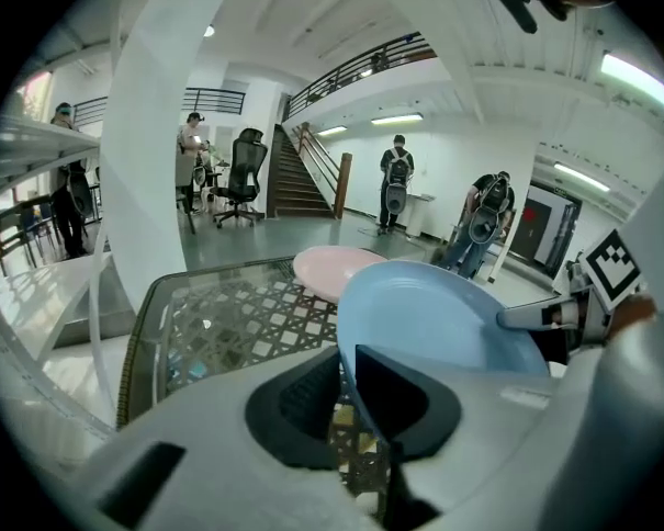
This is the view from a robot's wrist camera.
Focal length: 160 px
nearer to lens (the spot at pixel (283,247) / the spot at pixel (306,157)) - the spot at pixel (283,247)
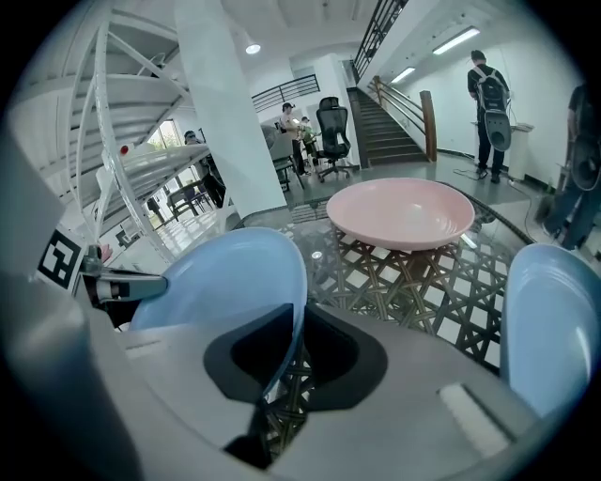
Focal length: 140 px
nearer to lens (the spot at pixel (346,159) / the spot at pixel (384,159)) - the spot at pixel (384,159)
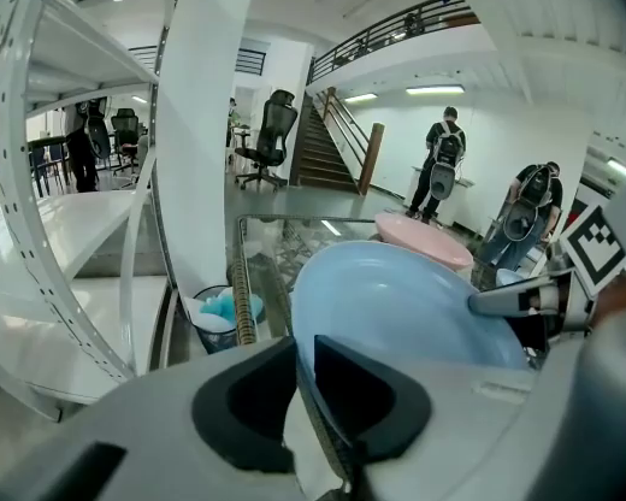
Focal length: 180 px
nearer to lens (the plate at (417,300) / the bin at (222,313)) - the plate
